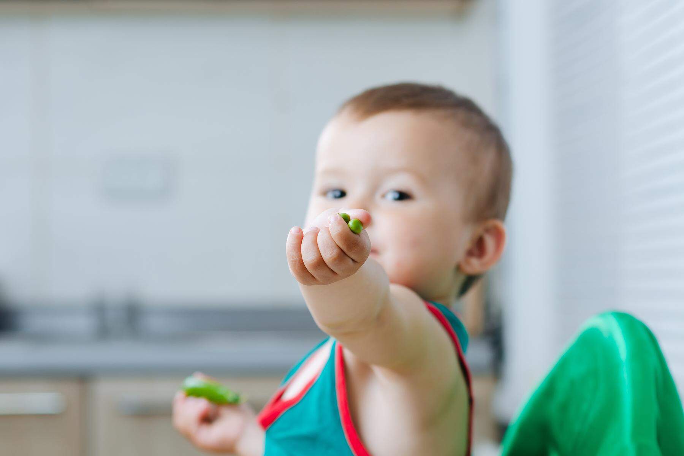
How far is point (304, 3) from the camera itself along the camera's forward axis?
2.55 metres

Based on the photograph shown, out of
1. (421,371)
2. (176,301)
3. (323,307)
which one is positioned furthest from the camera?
(176,301)

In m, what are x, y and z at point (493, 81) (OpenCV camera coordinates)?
(0.54, -0.52, 2.31)

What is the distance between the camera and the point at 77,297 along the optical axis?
8.46 ft

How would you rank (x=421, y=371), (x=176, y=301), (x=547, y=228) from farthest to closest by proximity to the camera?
(x=176, y=301)
(x=547, y=228)
(x=421, y=371)

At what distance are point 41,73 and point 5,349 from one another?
1.20m

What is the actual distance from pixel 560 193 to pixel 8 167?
2.10 metres

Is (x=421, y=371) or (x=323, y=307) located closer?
(x=323, y=307)

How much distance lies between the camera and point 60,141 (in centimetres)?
259

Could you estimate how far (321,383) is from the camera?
1.90 ft

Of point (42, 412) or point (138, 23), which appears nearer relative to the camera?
point (42, 412)

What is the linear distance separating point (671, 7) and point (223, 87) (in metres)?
1.77

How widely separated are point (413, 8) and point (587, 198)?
1.22 m

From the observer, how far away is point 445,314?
23.0 inches

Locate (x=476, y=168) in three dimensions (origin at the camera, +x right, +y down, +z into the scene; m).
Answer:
(0.14, -0.06, 0.66)

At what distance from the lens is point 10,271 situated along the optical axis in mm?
2586

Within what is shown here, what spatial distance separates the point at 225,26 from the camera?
2633 millimetres

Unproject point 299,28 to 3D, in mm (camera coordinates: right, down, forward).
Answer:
(-172, -811, 2627)

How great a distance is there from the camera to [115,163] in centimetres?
259

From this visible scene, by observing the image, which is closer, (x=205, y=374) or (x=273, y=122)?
(x=205, y=374)

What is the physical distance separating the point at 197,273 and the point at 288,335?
1.47ft

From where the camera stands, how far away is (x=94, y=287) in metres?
2.58

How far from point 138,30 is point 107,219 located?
0.77 meters
